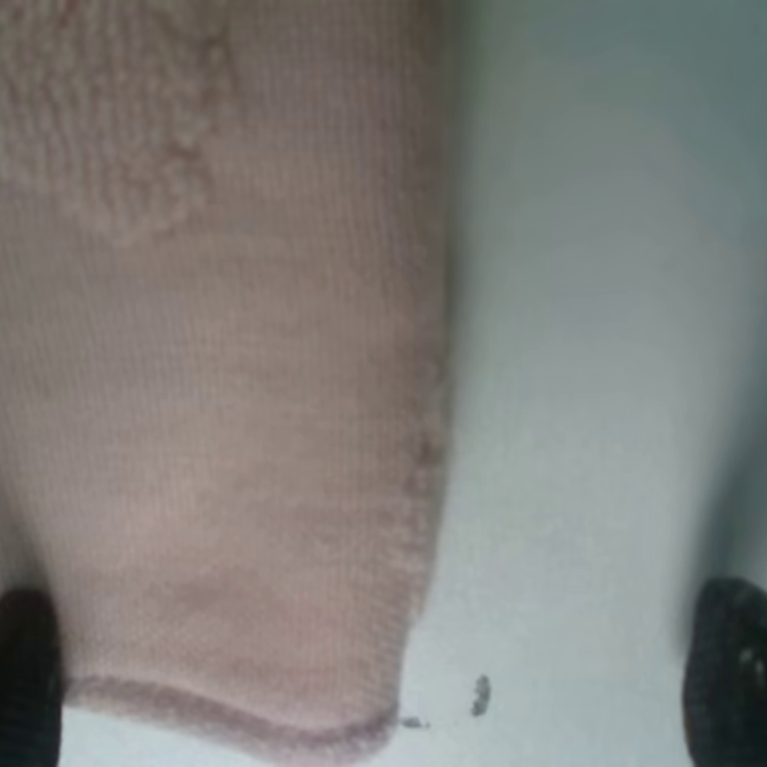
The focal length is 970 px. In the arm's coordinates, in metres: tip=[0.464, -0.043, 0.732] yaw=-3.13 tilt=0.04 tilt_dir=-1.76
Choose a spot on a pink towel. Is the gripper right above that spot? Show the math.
Pink towel: at (130, 264)
Spot straight below the gripper: (360, 625)
Gap right in the image ≈ -0.024 m
Gap up in the image ≈ 0.047 m
Image right, in the arm's axes = (cos(yaw), sin(yaw)) = (cos(-3.13), sin(-3.13)) = (-1.000, -0.012)
Image up, in the arm's axes = (-sin(yaw), cos(yaw)) = (0.012, -1.000)
Move = gap right × image right + gap up × image up = -0.024 × (-1.000, -0.012) + 0.047 × (0.012, -1.000) = (0.025, -0.047) m
Goal = tip + move = (0.464, -0.043) + (0.025, -0.047) = (0.489, -0.090) m
Distance to move = √(0.025² + (-0.047)²) = 0.053 m
Lined up (within 0.02 m)? 0.053 ≥ 0.02, so no
